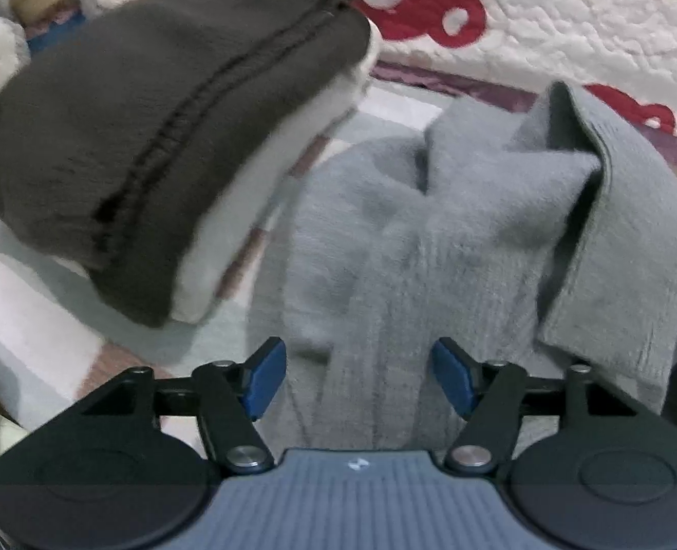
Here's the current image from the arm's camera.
What's the depth of the crumpled grey knitted sweater at (460, 247) in this frame (millimetres)? Reply in plain English.

That's 146 mm.

What's the distance to the folded dark brown knit garment at (157, 129) from the camera position (millimetres)? Reply in plain English.

Approximately 175 mm.

is the camera less than 100 mm away from the surface at (321, 200)

No.

How far back from the lens is the surface at (180, 27) (millimetres)? Reply in plain English.

Close to 236 mm.

distance from camera to the surface at (459, 31) (millimetres)? Reply in plain English.

It's about 394 mm away.

